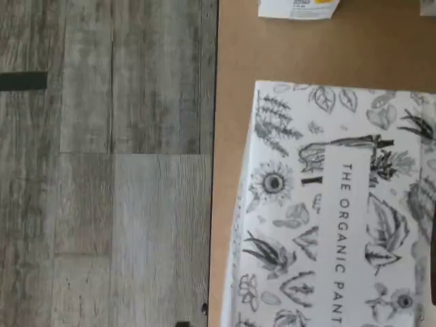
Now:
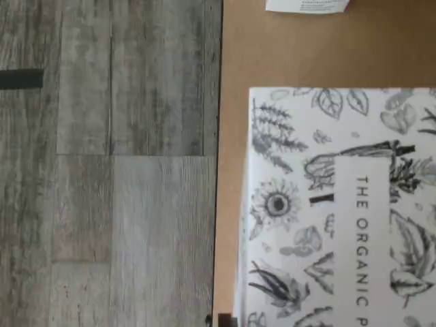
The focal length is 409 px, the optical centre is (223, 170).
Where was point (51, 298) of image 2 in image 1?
[54, 290]
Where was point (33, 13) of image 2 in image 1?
[37, 19]
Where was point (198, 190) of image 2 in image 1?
[195, 186]
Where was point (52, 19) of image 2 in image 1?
[56, 24]
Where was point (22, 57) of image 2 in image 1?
[27, 60]
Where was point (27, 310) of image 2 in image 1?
[30, 302]
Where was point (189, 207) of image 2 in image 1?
[186, 203]
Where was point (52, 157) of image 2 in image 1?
[56, 155]
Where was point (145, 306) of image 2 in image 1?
[144, 298]
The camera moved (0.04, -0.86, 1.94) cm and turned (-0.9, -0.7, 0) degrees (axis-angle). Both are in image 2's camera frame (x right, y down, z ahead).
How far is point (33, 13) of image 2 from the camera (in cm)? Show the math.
In image 1: (37, 19)
Lens distortion: small
Corrected for the turn = (37, 19) rotated by (0.9, 0.7, 0) degrees = (42, 13)
Shift in x = 42 - 33 = 9 px, too small to triangulate
Depth ≈ 39.2 cm
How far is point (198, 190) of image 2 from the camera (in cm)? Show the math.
In image 1: (195, 186)
Lens distortion: small
Corrected for the turn = (195, 186) rotated by (0.9, 0.7, 0) degrees = (200, 180)
Shift in y = 180 - 190 = -10 px
Pixels from centre = 180 - 170 = 10 px
Depth = (focal length * move down - pixels from centre * move ahead) / shift = (409 * (-0.86) - 10 * 1.94) / (-10) = (-351.74 - 19.4) / (-10) = -371.14 / (-10) = 37.1 cm
